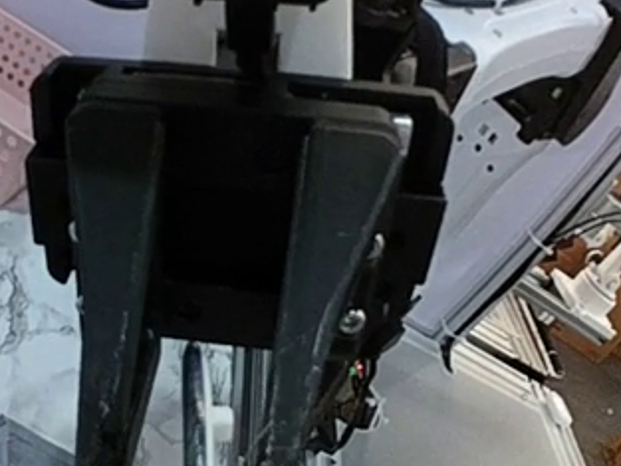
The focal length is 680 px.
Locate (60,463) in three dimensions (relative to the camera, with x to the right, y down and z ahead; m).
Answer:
(-0.158, 0.153, 0.402)

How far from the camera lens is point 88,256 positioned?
11.1 cm

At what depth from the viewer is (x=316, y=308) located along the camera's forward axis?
0.113 meters

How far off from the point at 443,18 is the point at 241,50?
188 millimetres

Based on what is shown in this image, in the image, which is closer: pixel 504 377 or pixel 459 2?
pixel 459 2

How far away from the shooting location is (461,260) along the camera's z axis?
2.877 feet

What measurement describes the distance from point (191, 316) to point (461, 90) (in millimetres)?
181

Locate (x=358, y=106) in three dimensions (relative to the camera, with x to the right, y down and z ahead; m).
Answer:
(0.011, -0.027, 0.145)

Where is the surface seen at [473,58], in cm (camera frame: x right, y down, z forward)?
(7.6, -7.8, 29.9)

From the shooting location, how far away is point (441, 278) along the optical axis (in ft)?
2.915

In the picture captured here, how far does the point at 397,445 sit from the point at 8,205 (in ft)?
1.505

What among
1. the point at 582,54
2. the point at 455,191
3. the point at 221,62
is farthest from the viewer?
the point at 455,191

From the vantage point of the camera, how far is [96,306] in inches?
4.22

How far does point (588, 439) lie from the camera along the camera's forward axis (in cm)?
294.7

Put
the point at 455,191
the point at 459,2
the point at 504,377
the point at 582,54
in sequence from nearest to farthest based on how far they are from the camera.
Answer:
the point at 459,2 → the point at 582,54 → the point at 455,191 → the point at 504,377

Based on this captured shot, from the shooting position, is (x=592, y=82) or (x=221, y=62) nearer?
(x=221, y=62)

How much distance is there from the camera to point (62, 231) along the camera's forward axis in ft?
0.550

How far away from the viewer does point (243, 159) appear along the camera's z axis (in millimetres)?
143

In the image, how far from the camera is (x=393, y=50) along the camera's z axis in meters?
0.238

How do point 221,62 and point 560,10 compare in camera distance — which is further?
point 560,10

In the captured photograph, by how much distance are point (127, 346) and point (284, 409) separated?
0.027 metres

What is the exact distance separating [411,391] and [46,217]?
2.232 ft
